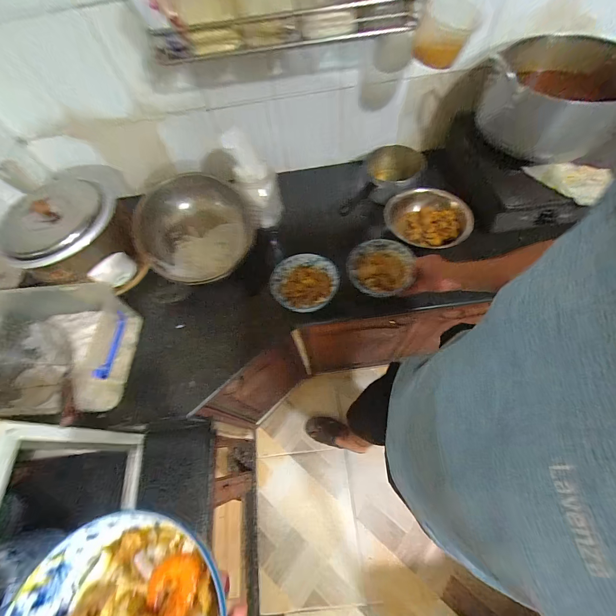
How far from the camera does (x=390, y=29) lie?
69.0 centimetres

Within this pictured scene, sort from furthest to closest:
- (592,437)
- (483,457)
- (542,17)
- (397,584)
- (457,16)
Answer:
(397,584)
(542,17)
(457,16)
(483,457)
(592,437)

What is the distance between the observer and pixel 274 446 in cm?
121.9

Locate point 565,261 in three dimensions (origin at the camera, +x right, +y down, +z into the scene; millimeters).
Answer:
(202, -37, 221)

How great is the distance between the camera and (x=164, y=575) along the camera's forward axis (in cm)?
24.5

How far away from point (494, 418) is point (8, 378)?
991 mm

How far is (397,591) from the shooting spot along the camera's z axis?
1.00 meters

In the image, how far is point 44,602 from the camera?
23.2 centimetres

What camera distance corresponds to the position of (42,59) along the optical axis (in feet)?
2.29

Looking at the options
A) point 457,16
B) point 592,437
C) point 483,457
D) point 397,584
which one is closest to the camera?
point 592,437

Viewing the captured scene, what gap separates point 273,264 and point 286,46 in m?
0.56

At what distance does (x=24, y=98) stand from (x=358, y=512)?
1731mm

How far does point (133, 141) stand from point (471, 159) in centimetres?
118.1

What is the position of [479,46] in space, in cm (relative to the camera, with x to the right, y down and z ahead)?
(45.3, -69.2, 74.2)

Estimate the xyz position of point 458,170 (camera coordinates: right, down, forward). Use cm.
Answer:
(54.9, -50.2, 102.7)

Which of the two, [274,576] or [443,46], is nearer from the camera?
[443,46]

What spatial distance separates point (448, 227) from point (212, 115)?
0.86 m

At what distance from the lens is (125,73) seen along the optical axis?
29.46 inches

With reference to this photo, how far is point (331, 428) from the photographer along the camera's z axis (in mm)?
1185

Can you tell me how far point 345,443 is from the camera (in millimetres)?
1138

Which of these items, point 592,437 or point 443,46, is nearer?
point 592,437

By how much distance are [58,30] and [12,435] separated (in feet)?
2.85
